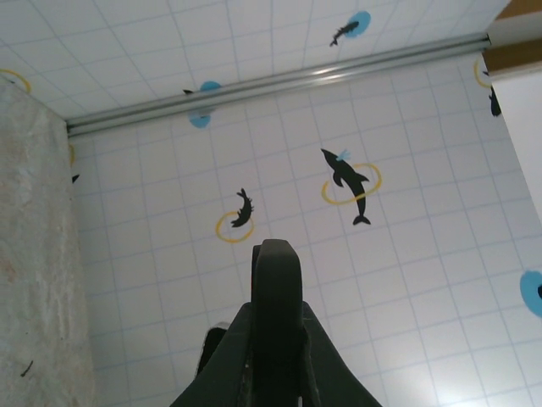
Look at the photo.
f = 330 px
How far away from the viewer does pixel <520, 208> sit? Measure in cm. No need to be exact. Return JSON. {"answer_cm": 71}
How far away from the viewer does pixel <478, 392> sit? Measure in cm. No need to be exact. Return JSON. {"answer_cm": 65}
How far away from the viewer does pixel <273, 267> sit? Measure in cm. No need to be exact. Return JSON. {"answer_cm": 8}
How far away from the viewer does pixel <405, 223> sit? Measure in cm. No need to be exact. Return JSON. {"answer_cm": 71}
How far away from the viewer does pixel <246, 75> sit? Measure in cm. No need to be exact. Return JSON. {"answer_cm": 71}
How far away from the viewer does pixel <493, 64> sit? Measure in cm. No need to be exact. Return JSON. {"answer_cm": 83}
